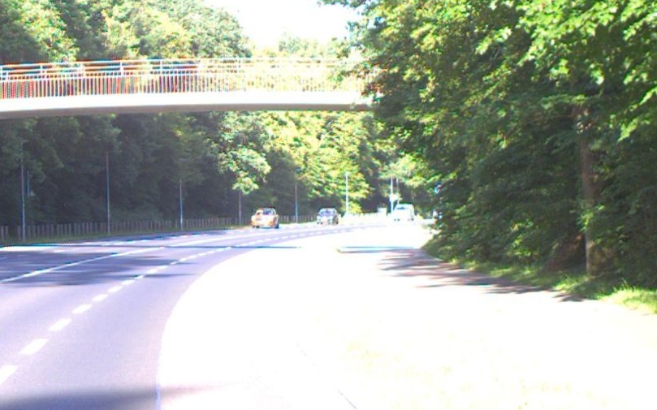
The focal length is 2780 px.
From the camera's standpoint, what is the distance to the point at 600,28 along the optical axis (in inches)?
1327

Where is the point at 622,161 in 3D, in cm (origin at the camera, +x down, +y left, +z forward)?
(-78, -533, 5097)

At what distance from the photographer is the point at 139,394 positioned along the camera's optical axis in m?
23.1

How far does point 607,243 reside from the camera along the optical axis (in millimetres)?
57852

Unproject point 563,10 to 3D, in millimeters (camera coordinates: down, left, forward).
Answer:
(-2393, -2904, 34876)

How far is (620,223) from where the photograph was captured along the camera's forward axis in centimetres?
4706

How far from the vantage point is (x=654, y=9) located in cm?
3308

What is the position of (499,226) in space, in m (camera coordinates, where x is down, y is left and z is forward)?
(0.56, -4.48, 73.55)

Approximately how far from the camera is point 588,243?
189 feet

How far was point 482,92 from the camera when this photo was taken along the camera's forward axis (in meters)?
57.3

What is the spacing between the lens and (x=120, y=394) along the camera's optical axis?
23.1 m

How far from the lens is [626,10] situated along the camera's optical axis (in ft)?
110

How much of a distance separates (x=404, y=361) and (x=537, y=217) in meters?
38.7
